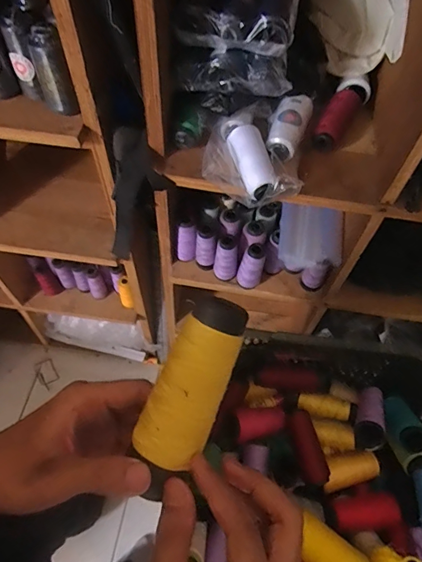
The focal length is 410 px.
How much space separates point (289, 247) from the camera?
0.742 meters

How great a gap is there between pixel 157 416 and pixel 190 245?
1.936ft

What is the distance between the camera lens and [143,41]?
460 mm

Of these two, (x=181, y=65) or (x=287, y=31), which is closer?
(x=287, y=31)

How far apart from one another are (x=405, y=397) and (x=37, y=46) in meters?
0.733

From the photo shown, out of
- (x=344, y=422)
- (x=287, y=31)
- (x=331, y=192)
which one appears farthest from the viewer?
(x=344, y=422)

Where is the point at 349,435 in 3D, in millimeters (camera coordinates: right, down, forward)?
(226, 251, 667)

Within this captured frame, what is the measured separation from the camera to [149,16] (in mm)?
443

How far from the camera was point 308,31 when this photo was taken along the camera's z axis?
56.0cm

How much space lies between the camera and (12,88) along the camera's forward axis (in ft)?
1.911

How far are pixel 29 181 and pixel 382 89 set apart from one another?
72.8cm

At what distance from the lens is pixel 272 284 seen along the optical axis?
2.811 ft

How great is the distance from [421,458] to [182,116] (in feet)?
2.017

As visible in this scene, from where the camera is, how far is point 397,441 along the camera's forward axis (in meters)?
0.614

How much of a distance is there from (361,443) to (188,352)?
1.758 ft

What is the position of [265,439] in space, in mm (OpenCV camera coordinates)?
(88, 258, 666)

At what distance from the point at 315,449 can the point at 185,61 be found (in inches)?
23.57

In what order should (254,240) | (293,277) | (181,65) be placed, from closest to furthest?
1. (181,65)
2. (254,240)
3. (293,277)

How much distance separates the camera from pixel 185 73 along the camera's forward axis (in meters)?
0.544

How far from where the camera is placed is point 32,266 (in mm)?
1036

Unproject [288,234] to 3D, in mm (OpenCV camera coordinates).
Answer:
(140, -85, 742)

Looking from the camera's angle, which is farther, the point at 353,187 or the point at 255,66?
the point at 353,187

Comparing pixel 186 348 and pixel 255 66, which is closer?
pixel 186 348
